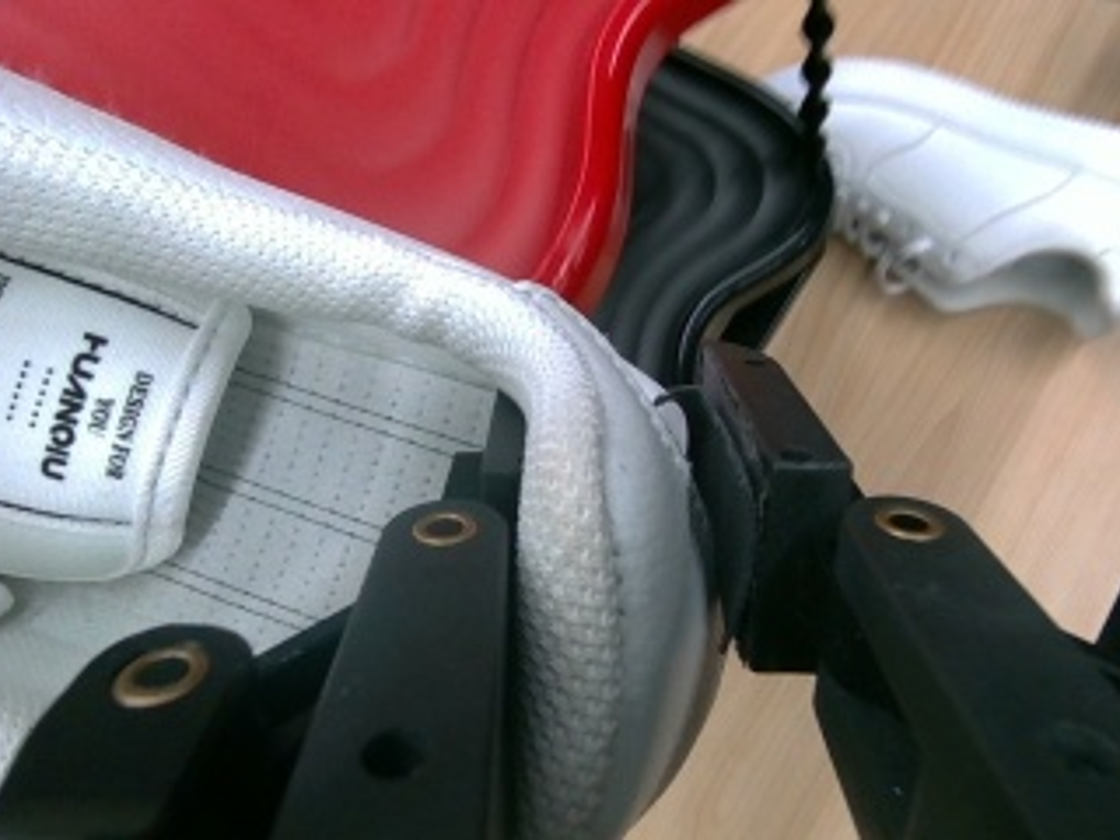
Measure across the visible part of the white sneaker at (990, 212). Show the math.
Actual size ≈ 12.0 cm
Edges: (962, 308), (1022, 107)
Size in the image = √((1022 - 962)² + (308 - 107)²) = 210 px
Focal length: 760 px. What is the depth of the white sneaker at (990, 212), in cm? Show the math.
Distance from the camera = focal length · actual size / size in the image = 760 · 12.0 / 210 = 43.4 cm
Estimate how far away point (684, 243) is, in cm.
44.9
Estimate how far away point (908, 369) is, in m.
0.501
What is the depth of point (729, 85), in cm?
45.5
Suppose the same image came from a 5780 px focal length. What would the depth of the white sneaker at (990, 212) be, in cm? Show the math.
Distance from the camera = focal length · actual size / size in the image = 5780 · 12.0 / 210 = 330.3 cm
